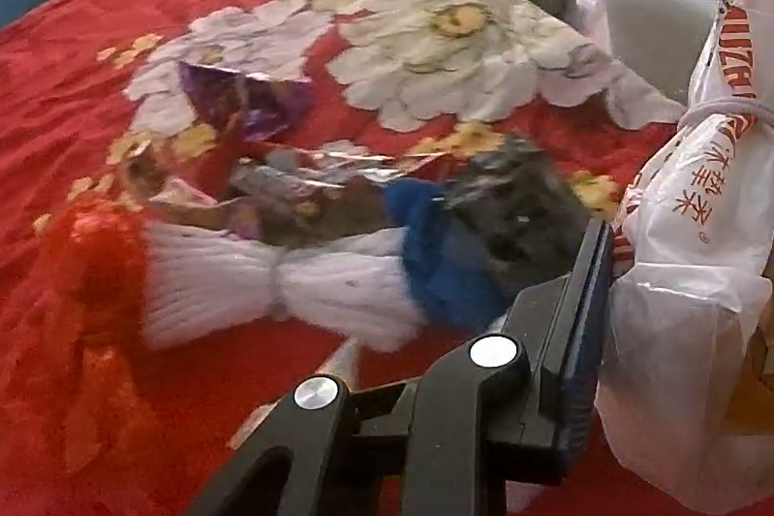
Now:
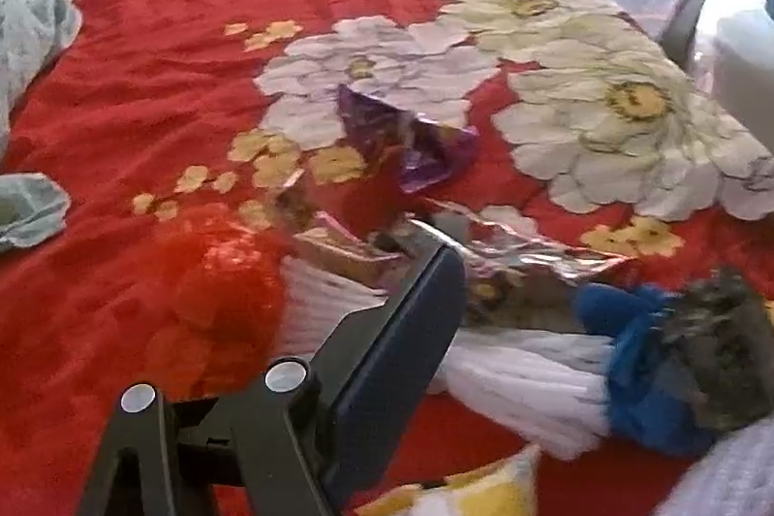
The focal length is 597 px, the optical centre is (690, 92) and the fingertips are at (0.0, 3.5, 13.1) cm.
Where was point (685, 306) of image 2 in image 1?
[468, 176]
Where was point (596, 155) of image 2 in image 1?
[420, 77]
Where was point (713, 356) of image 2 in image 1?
[503, 220]
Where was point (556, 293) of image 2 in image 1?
[374, 199]
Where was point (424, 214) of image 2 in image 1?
[259, 157]
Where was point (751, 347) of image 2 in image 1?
[547, 209]
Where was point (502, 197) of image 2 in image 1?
[337, 133]
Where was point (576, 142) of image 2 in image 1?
[401, 69]
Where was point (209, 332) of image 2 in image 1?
[80, 295]
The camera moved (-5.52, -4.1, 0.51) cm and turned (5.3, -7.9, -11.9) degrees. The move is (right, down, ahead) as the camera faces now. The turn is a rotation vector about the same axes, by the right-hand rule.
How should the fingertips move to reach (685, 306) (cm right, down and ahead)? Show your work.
In image 1: (468, 176)
Lens distortion: too large to triangulate
Depth by eye ≈ 20.0 cm
Right of the camera ≈ -0.2 cm
Down from the camera ≈ 7.5 cm
From the fingertips = (right, down, depth) - fingertips = (-0.2, 7.5, 20.0) - (0.0, 3.5, 13.1) = (-0.2, 4.0, 6.9) cm
If I closed now, would that point be between the fingertips? no
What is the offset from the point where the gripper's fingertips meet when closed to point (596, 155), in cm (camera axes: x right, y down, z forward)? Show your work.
In image 1: (420, 77)
Lens distortion: too large to triangulate
Depth by eye ≈ 33.2 cm
Right of the camera = (x - centre x) × depth / focal length = (596 - 690) × 33.2 / 597 = -5.2 cm
Down from the camera = (y - centre y) × depth / focal length = (155 - 92) × 33.2 / 597 = 3.5 cm
From the fingertips = (right, down, depth) - fingertips = (-5.2, 3.5, 33.2) - (0.0, 3.5, 13.1) = (-5.2, 0.0, 20.1) cm
If I closed now, would that point be between the fingertips? no
